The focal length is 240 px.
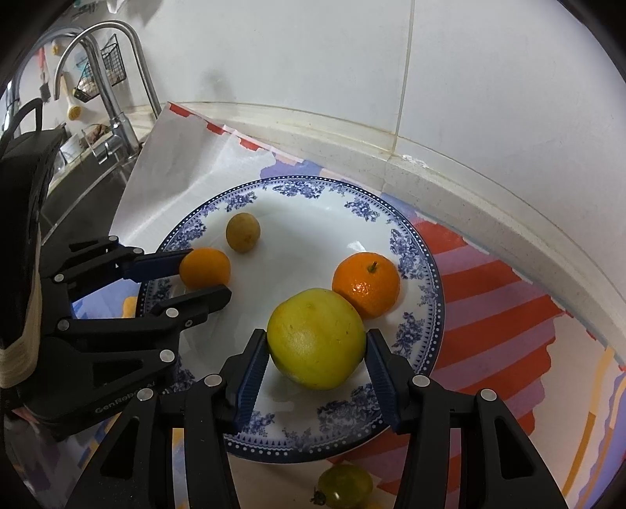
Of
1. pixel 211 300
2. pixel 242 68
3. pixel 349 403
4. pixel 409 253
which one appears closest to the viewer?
pixel 349 403

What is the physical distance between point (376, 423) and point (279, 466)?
0.061m

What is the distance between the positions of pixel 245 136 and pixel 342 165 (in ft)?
0.406

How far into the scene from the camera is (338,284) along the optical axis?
0.452ft

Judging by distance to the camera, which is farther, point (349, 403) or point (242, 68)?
point (242, 68)

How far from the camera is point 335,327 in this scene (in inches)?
3.81

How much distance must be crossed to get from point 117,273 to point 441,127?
24.6 cm

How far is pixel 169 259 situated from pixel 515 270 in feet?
0.885

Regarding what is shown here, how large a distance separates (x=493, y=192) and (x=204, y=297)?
21.7cm

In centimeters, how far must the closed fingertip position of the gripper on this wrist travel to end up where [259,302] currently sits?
5.0

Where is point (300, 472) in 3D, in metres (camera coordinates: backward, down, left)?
(-0.100, 0.114, 0.009)

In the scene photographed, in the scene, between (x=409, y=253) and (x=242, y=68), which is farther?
(x=242, y=68)

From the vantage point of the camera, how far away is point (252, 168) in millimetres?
236

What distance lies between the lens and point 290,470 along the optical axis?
0.331 ft

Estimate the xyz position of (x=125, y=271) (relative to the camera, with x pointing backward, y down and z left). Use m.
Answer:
(-0.118, 0.001, 0.122)

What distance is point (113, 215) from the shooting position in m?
0.264

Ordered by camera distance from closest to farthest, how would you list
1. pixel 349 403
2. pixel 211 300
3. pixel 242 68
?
pixel 349 403, pixel 211 300, pixel 242 68

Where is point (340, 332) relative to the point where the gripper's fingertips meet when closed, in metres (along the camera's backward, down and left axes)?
(0.033, -0.011, -0.009)

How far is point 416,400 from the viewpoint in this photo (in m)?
0.065

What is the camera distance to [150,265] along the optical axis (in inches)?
5.21

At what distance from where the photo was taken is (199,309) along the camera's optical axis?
12.5cm

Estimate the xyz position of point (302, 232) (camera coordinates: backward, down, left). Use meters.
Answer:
(-0.187, -0.029, 0.011)

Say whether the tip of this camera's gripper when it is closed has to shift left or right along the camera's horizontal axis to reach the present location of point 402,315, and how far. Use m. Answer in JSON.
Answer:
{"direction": "right", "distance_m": 0.053}

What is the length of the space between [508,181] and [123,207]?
0.373m

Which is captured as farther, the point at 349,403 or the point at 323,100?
the point at 323,100

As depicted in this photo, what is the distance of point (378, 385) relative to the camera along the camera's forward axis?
8.6cm

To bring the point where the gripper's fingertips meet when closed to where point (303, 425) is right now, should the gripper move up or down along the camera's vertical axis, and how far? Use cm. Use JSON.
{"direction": "down", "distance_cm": 4.6}
